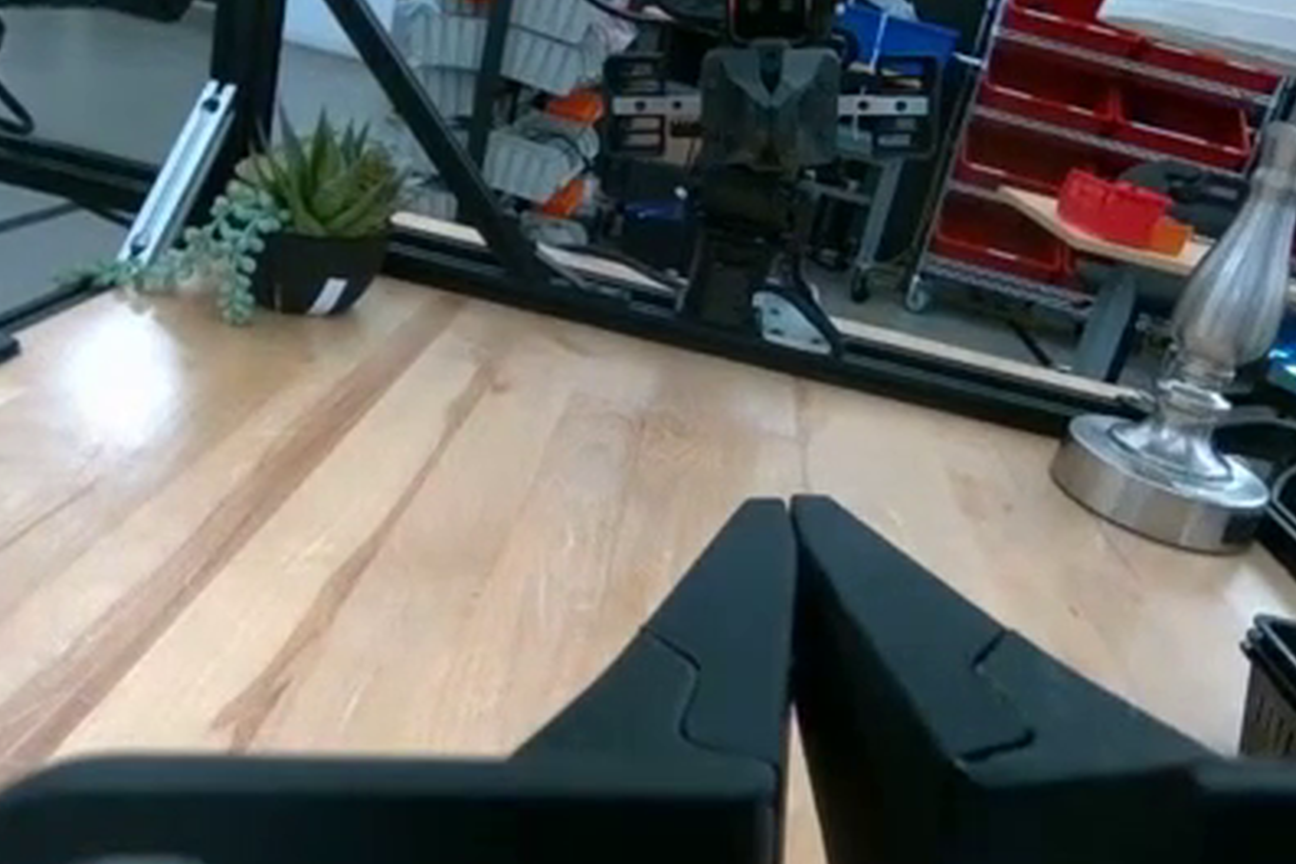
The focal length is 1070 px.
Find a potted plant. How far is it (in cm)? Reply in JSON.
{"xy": [286, 250], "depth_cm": 61.3}
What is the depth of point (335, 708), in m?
0.340
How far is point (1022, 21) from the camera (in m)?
4.004
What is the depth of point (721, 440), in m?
0.621
